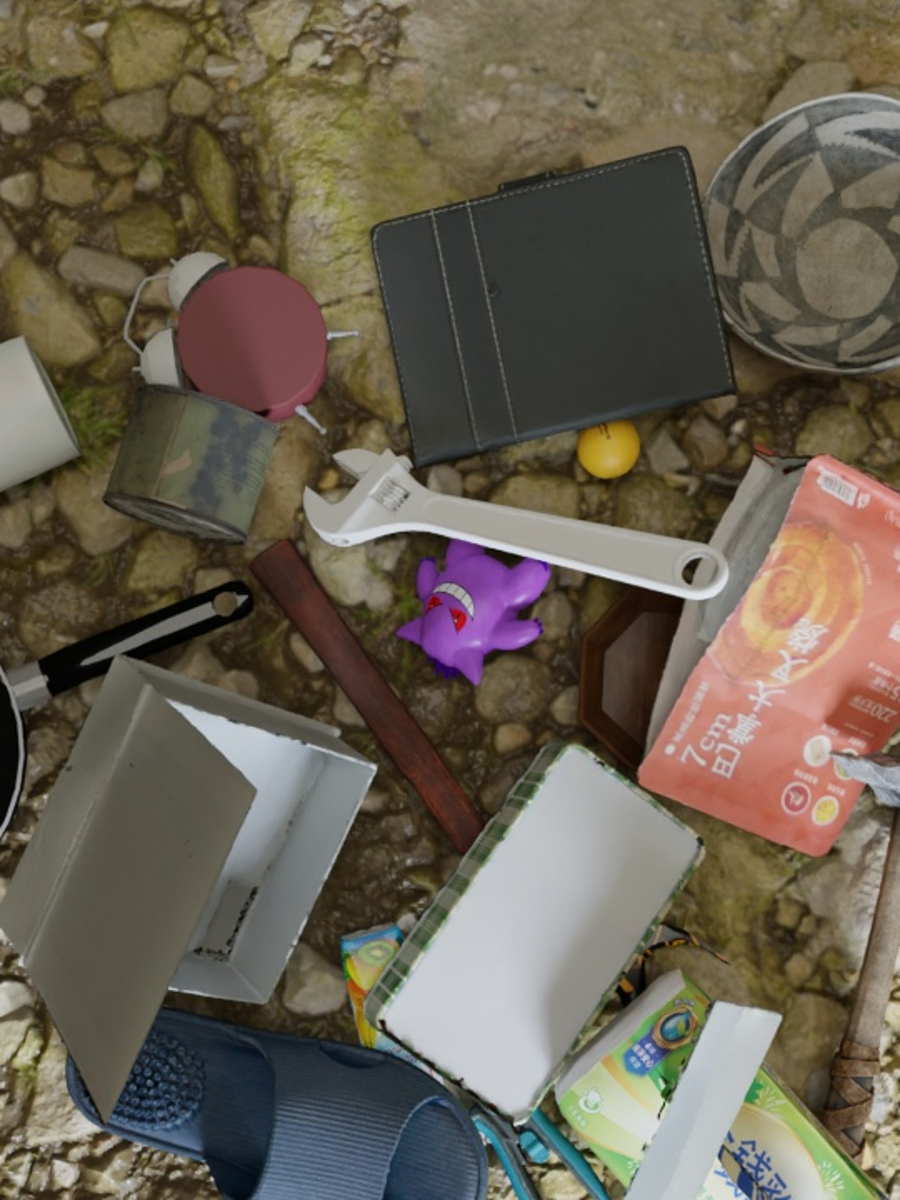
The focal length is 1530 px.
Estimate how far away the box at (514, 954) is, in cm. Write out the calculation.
Endpoints: (631, 781), (436, 1073)
Real size ~ 20.7 cm
Apparent size = sqrt((631 - 436)**2 + (1073 - 781)**2) = 351 px
Depth = focal length * real size / apparent size = 1530 * 20.7 / 351 = 90.2 cm
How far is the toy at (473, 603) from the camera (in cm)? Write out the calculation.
Endpoints: (486, 550), (445, 676)
Real size ~ 8.2 cm
Apparent size = sqrt((486 - 445)**2 + (676 - 550)**2) = 133 px
Depth = focal length * real size / apparent size = 1530 * 8.2 / 133 = 94.3 cm
